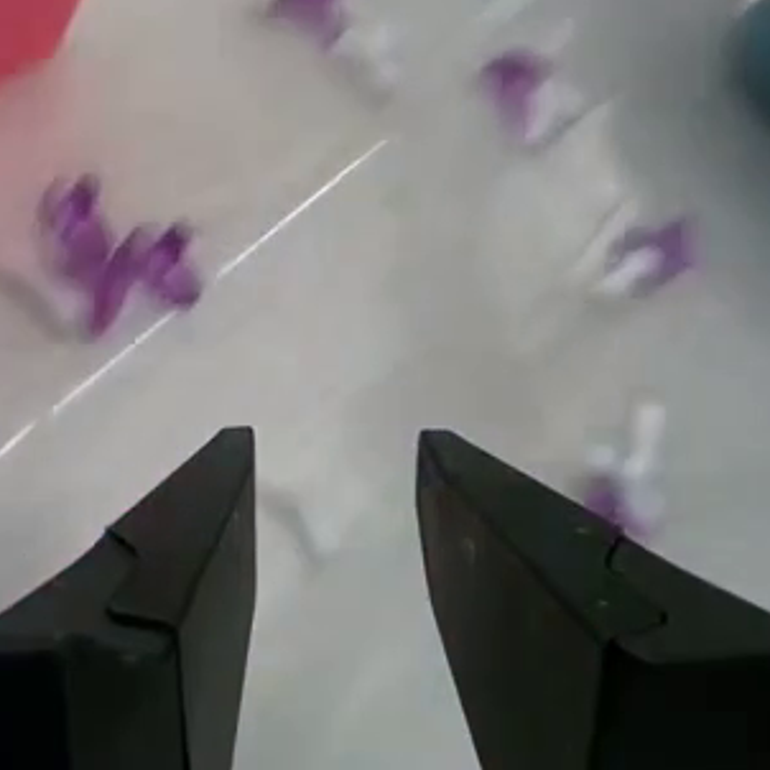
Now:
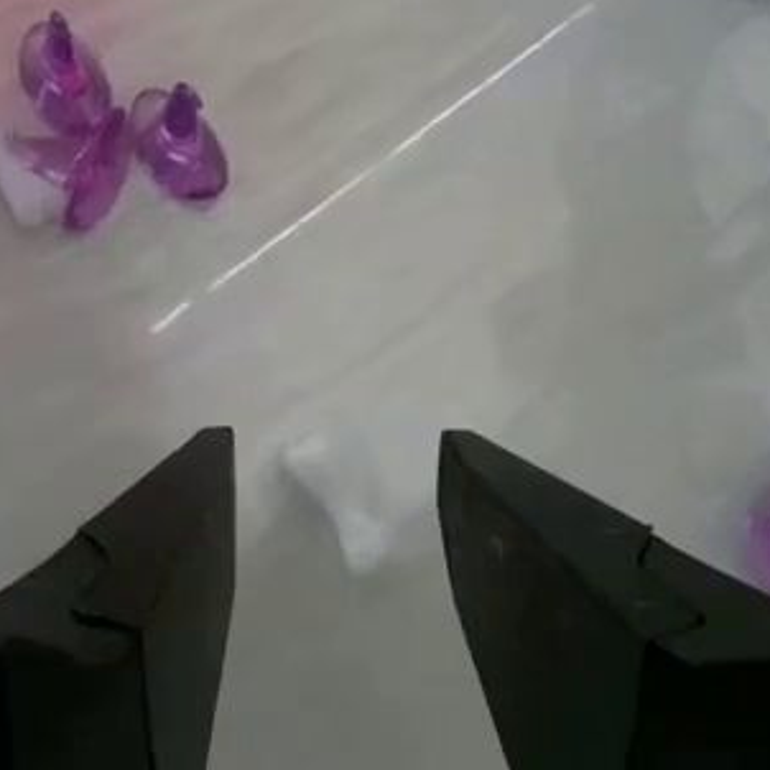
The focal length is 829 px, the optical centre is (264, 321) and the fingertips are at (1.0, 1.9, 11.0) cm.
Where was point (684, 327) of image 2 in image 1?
[515, 378]
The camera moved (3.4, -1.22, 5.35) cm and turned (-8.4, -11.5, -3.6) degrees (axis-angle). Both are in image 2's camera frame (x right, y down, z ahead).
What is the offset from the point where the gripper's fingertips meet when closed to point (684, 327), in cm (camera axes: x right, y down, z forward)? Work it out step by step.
Same point in image 1: (515, 378)
Lens distortion: small
With the camera's turn undone = (515, 378) rotated by (8.4, 11.5, 3.6) degrees = (710, 278)
Parallax in y = 278 - 327 = -49 px
Pixels from centre = 278 - 321 = -43 px
Depth = (focal length * move down - pixels from centre * move ahead) / parallax = (829 * (-1.22) - (-43) * 5.35) / (-49) = (-1011.38 - (-230.05)) / (-49) = -781.33 / (-49) = 15.9 cm
Right of the camera = (x - centre x) * depth / focal length = (684 - 264) * 15.9 / 829 = 8.1 cm
Down from the camera = (y - centre y) * depth / focal length = (327 - 321) * 15.9 / 829 = 0.1 cm
Offset = (right, down, depth) - fingertips = (8.1, 0.1, 15.9) - (1.0, 1.9, 11.0) = (7.1, -1.8, 4.9) cm
Would the fingertips close on that exact spot? no
